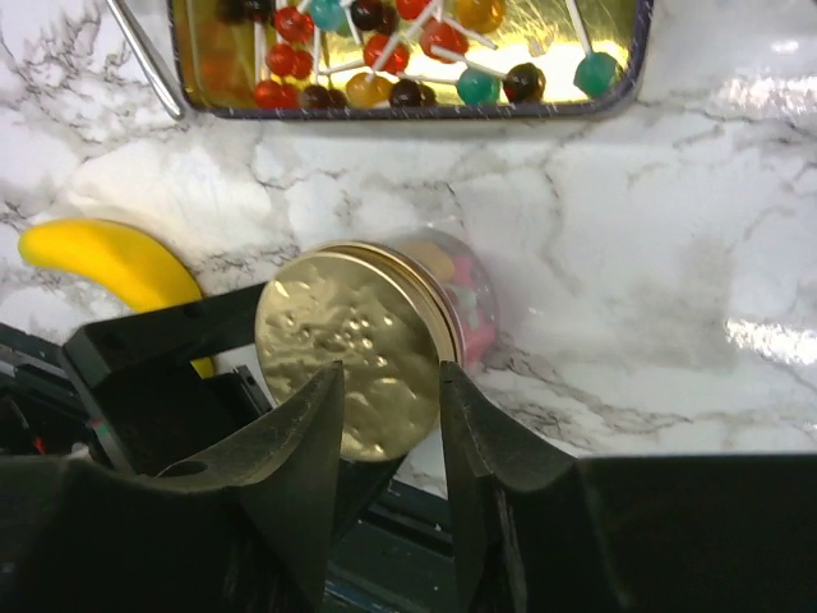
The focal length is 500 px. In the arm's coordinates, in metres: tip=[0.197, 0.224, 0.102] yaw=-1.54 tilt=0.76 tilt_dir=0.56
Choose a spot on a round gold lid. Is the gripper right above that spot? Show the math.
Round gold lid: at (329, 307)
Spot straight below the gripper: (423, 352)
Error right in the picture ≈ -0.036 m
Error up in the picture ≈ 0.012 m
Picture right, in the arm's axes = (cos(yaw), sin(yaw)) = (cos(-1.54), sin(-1.54)) = (0.031, -1.000)
Picture up, in the arm's axes = (-sin(yaw), cos(yaw)) = (1.000, 0.031)
Move = error right × picture right + error up × picture up = -0.036 × (0.031, -1.000) + 0.012 × (1.000, 0.031) = (0.011, 0.036) m
Goal = tip + move = (0.197, 0.224) + (0.011, 0.036) = (0.208, 0.260) m
Length of the move = √(0.011² + 0.036²) = 0.038 m
Lined up (within 0.02 m)? 0.038 ≥ 0.02, so no
